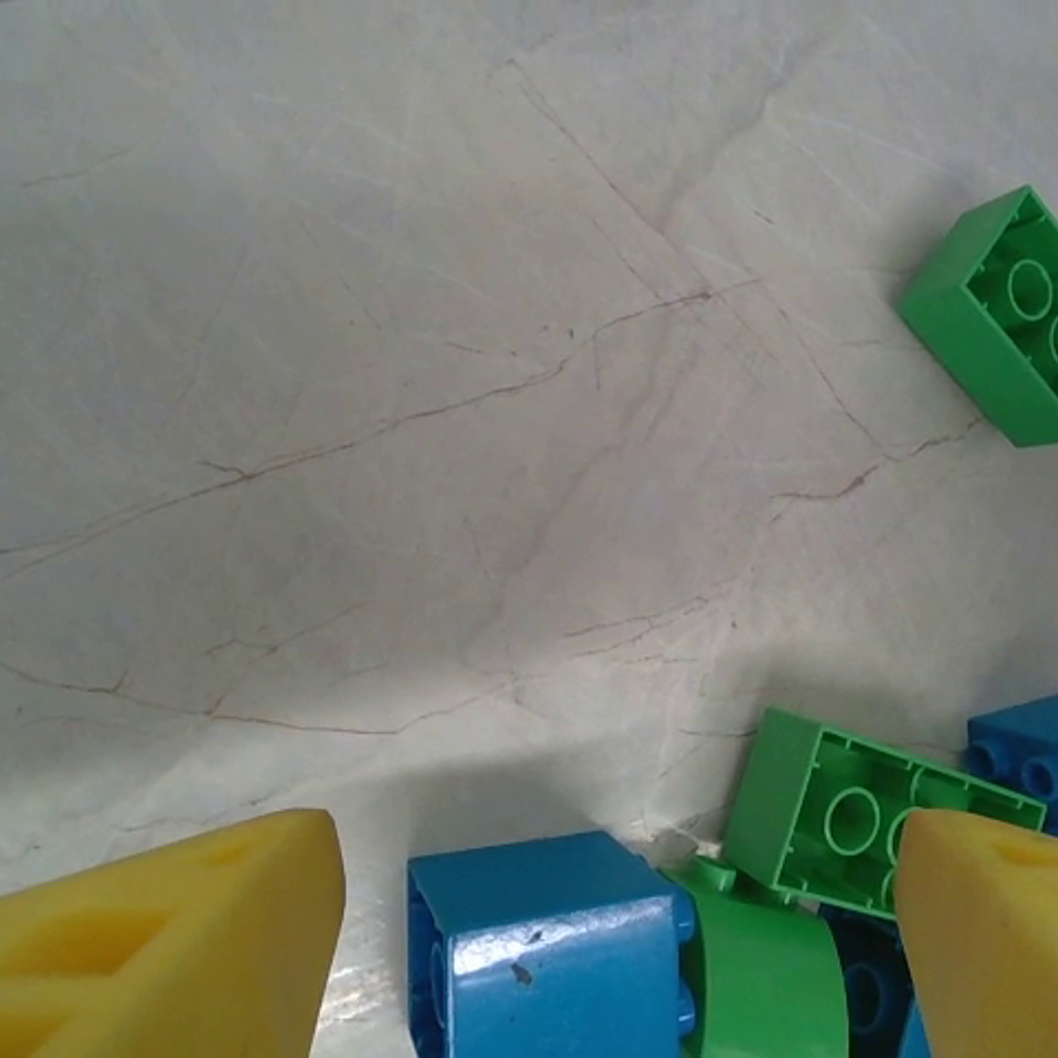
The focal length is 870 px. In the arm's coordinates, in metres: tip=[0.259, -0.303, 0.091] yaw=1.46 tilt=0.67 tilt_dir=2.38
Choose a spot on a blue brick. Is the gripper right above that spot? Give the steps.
Blue brick: pixel (545, 942)
Where the gripper would land: (450, 748)
Offset right in the image ≈ 0.007 m
Offset up in the image ≈ -0.025 m
Image right, in the arm's axes = (cos(yaw), sin(yaw)) = (cos(1.46), sin(1.46)) = (0.111, 0.994)
Image up, in the arm's axes = (-sin(yaw), cos(yaw)) = (-0.994, 0.111)
Move = offset right · image right + offset up · image up = 0.007 · (0.111, 0.994) + (-0.025) · (-0.994, 0.111) = (0.026, 0.004) m
New position = tip + move = (0.259, -0.303) + (0.026, 0.004) = (0.285, -0.299) m
Length of the move = √(0.026² + 0.004²) = 0.026 m
Lined up (within 0.02 m)? 0.026 ≥ 0.02, so no
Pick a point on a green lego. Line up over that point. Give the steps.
Green lego: pixel (829, 794)
Where the gripper would land: (450, 748)
Offset right in the image ≈ 0.068 m
Offset up in the image ≈ -0.011 m
Image right, in the arm's axes = (cos(yaw), sin(yaw)) = (cos(1.46), sin(1.46)) = (0.111, 0.994)
Image up, in the arm's axes = (-sin(yaw), cos(yaw)) = (-0.994, 0.111)
Move = offset right · image right + offset up · image up = 0.068 · (0.111, 0.994) + (-0.011) · (-0.994, 0.111) = (0.018, 0.066) m
New position = tip + move = (0.259, -0.303) + (0.018, 0.066) = (0.277, -0.237) m
Length of the move = √(0.018² + 0.066²) = 0.068 m
Lined up before the move (within 0.02 m)? 0.068 ≥ 0.02, so no
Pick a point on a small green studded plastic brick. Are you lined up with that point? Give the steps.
Small green studded plastic brick: pixel (1006, 303)
Where the gripper would land: (450, 748)
Offset right in the image ≈ 0.112 m
Offset up in the image ≈ 0.089 m
Image right, in the arm's axes = (cos(yaw), sin(yaw)) = (cos(1.46), sin(1.46)) = (0.111, 0.994)
Image up, in the arm's axes = (-sin(yaw), cos(yaw)) = (-0.994, 0.111)
Move = offset right · image right + offset up · image up = 0.112 · (0.111, 0.994) + 0.089 · (-0.994, 0.111) = (-0.076, 0.121) m
New position = tip + move = (0.259, -0.303) + (-0.076, 0.121) = (0.183, -0.182) m
Length of the move = √((-0.076)² + 0.121²) = 0.143 m
Lined up (within 0.02 m)? 0.143 ≥ 0.02, so no
